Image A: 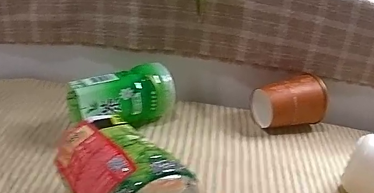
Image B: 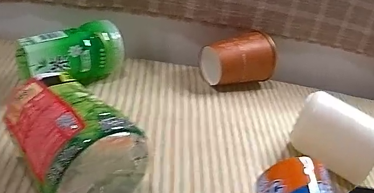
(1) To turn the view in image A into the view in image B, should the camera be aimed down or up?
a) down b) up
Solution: a
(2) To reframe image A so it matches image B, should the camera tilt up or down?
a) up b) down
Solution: b
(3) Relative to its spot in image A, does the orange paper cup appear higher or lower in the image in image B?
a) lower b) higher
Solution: b
